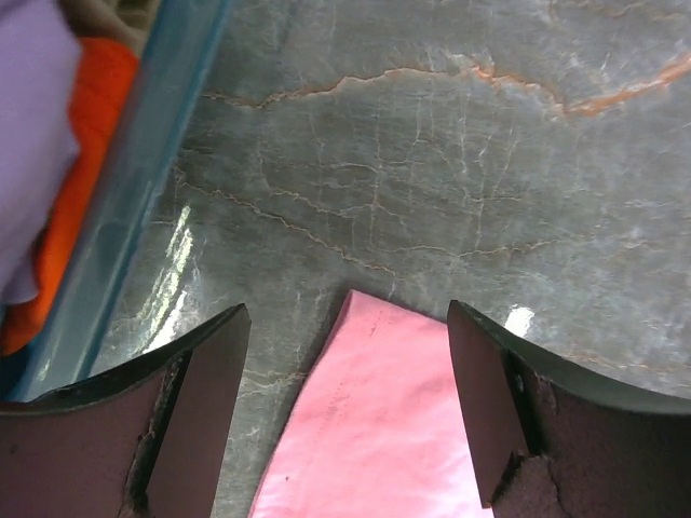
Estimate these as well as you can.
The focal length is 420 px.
- What is the distance between the camera and the spot at x=146, y=394?
- 3.0in
- What's the range from the camera to the spot at x=298, y=172?
- 6.3in
- Compute the depth of the spot at x=410, y=287 in camera coordinates.
- 7.1in
- Does the spot at x=614, y=363 appear closer to the camera than the spot at x=609, y=146 in this picture? Write 1 for yes and 0 for no.
- 0
- Please estimate how far the spot at x=614, y=363 lies from the spot at x=298, y=172.
- 7.1in
- Estimate how far from the lens the spot at x=576, y=312 is.
- 7.8in
